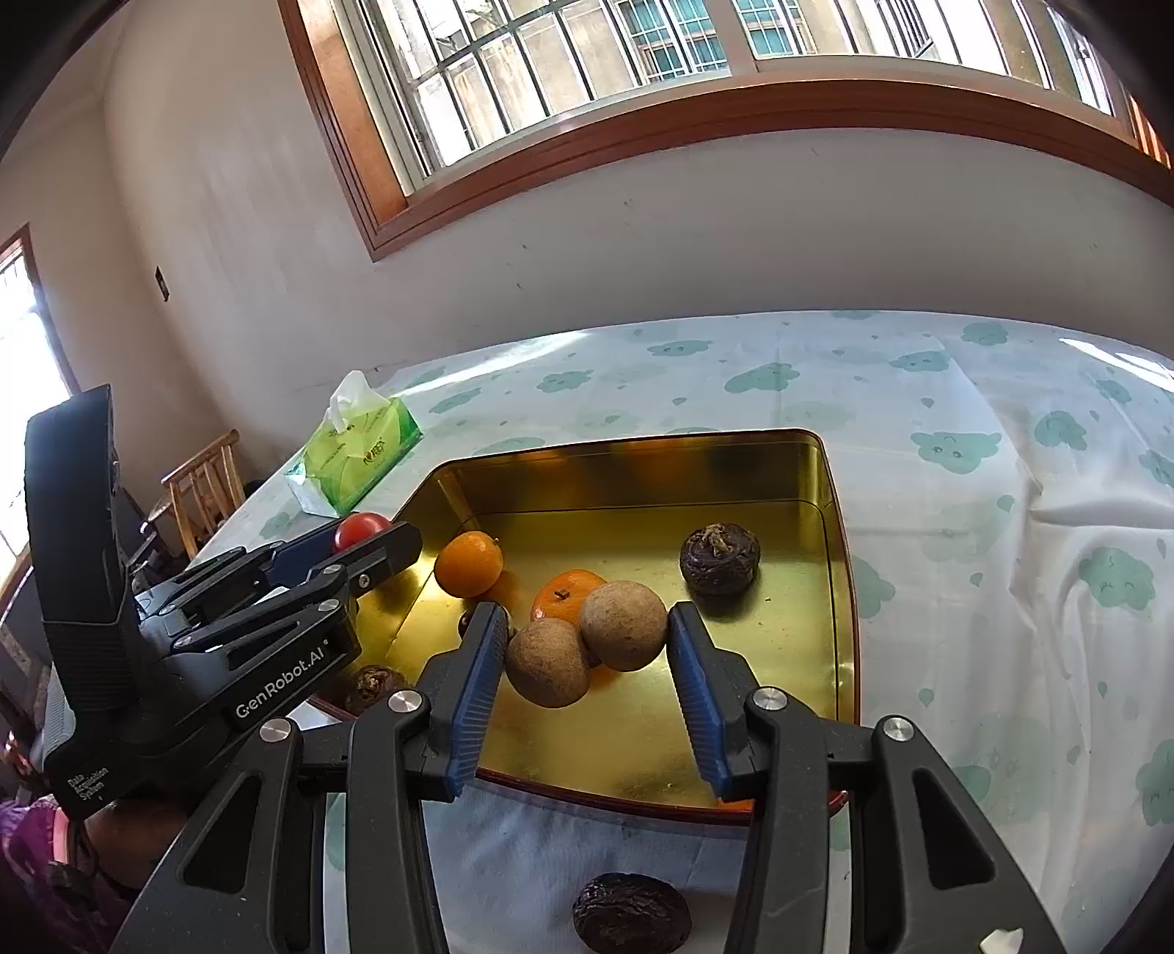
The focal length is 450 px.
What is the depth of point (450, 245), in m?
0.691
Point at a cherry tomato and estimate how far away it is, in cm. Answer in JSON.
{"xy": [356, 528], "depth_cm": 17.3}
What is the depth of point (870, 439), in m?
0.251
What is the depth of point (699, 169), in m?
0.455
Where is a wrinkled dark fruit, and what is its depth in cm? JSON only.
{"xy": [719, 555], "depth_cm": 19.4}
